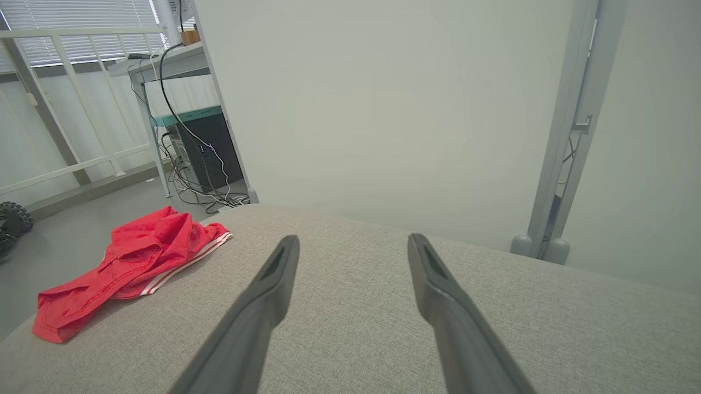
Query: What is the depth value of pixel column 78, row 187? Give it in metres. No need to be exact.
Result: 2.16 metres.
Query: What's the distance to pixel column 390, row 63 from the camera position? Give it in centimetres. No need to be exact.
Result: 60 centimetres.
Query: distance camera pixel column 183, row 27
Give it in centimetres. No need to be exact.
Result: 116 centimetres.
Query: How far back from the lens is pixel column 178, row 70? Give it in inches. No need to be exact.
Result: 48 inches.
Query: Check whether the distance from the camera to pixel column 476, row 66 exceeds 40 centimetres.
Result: Yes.
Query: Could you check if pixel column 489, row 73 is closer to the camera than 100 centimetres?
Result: Yes.
